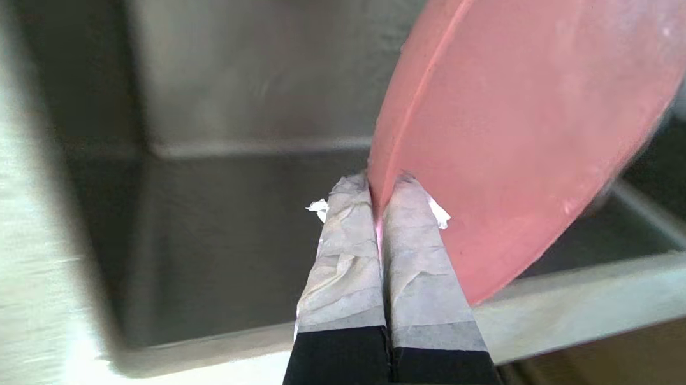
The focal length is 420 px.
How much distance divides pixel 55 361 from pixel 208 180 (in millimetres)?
202

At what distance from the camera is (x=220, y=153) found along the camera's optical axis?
0.41m

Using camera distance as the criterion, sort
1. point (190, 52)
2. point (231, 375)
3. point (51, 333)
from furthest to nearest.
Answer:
point (190, 52), point (231, 375), point (51, 333)

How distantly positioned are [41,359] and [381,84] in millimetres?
367

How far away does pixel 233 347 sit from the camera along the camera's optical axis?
25.9 centimetres

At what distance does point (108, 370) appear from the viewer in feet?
0.75

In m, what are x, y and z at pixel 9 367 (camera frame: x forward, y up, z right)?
(0.203, -0.090, -0.172)

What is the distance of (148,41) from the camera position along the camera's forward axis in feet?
1.09

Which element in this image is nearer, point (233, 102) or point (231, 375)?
point (231, 375)

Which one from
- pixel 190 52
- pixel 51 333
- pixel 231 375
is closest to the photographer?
pixel 51 333

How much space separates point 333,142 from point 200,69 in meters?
0.16

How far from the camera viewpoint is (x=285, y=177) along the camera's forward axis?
16.01 inches

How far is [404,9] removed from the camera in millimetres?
404

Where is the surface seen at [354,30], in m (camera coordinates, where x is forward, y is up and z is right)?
(0.396, 0.153, 0.010)

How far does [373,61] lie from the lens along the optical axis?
42.3cm

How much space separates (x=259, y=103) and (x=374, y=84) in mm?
122

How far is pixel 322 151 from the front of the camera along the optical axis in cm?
45.3

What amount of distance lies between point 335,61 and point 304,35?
41mm

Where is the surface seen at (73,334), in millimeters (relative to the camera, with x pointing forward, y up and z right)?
(208, -74, -141)

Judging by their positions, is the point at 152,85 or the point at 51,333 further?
the point at 152,85

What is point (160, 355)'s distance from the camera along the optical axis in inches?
9.62

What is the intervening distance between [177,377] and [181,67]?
248mm

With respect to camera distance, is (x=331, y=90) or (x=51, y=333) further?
(x=331, y=90)
